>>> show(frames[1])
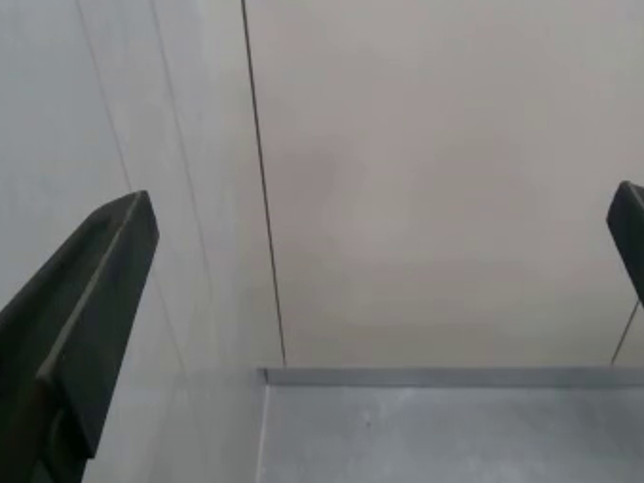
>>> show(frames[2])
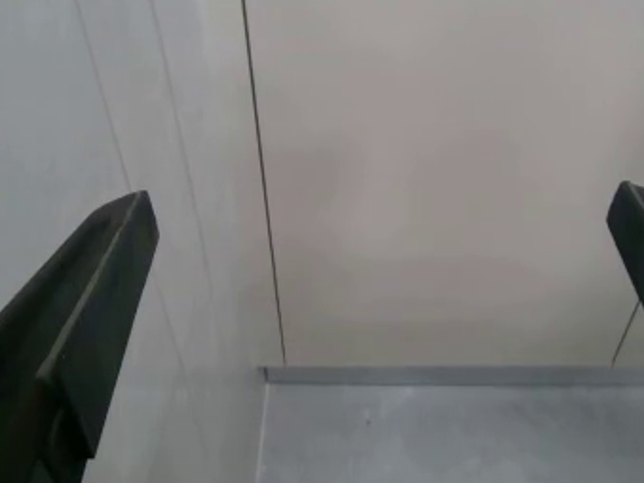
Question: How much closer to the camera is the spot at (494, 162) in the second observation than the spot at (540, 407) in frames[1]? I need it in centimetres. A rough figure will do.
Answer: 27

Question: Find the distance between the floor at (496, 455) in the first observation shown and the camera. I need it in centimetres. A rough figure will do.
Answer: 77

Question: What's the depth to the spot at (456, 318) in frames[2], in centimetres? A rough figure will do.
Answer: 68

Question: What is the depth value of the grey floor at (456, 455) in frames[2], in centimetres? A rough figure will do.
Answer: 76

